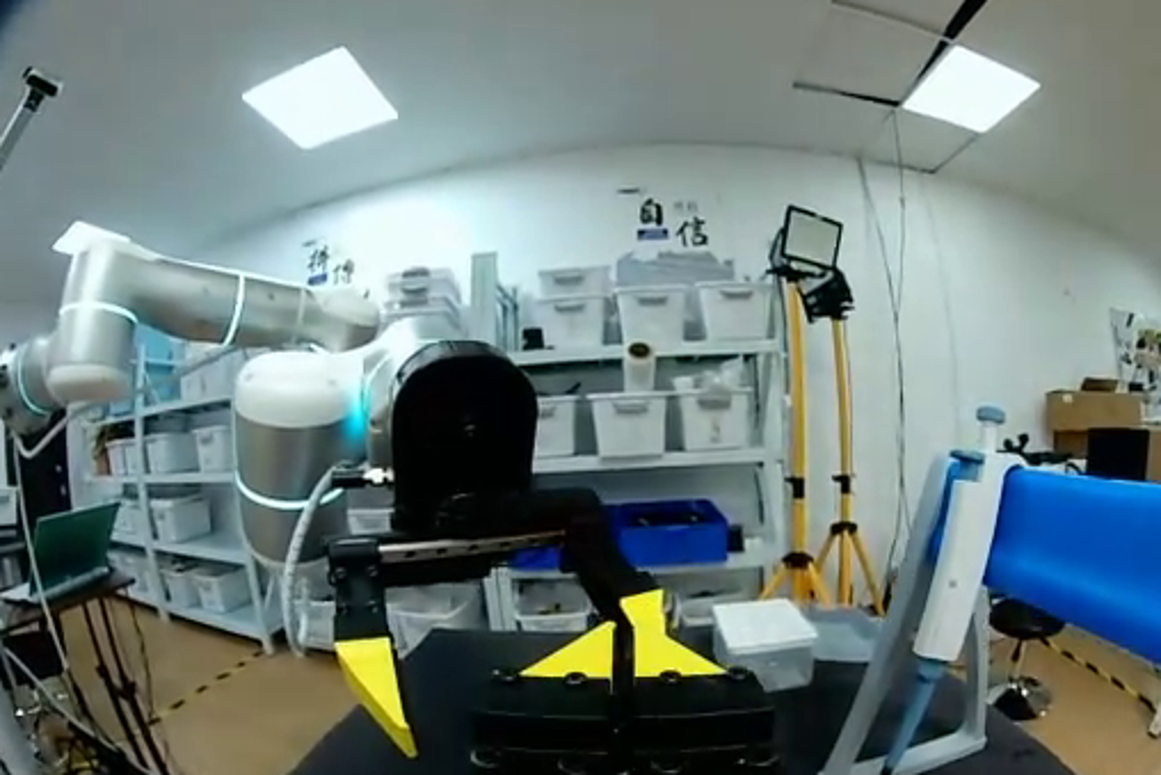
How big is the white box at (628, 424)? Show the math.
Physical size ≈ 24.8 cm
Edge pixels: (595, 424), (663, 424)
Apparent size = 663 - 595 = 68 px
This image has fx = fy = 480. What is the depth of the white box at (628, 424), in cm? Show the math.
Depth = focal length × physical size / apparent size = 480 × 24.8 / 68 = 175.1 cm
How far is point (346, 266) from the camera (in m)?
2.334
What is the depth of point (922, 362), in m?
2.316
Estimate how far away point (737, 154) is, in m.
2.271
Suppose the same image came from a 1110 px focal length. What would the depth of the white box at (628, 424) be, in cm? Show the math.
Depth = focal length × physical size / apparent size = 1110 × 24.8 / 68 = 404.8 cm
